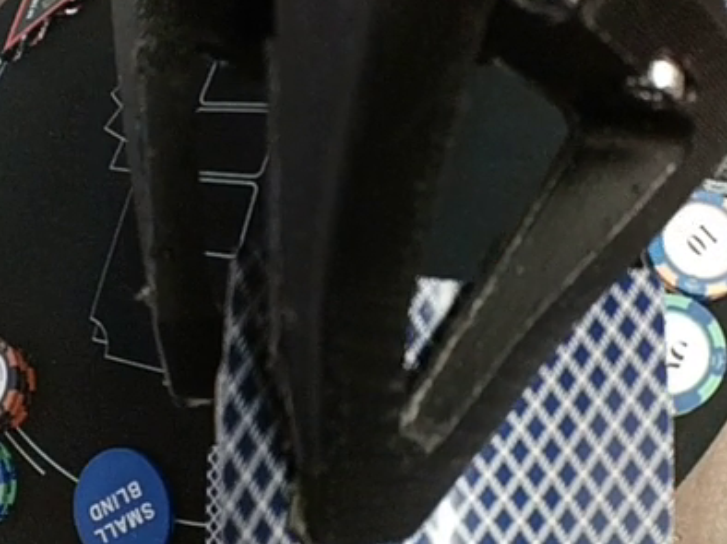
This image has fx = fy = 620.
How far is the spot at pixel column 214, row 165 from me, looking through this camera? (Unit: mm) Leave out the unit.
262
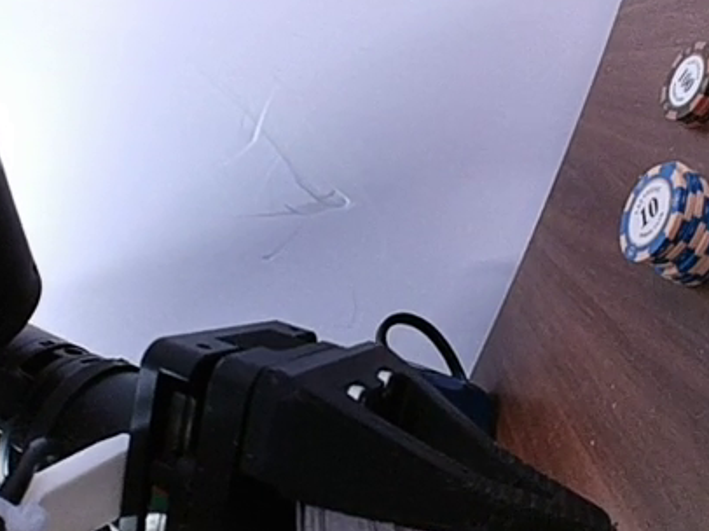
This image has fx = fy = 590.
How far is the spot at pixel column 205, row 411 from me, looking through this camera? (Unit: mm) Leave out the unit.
110
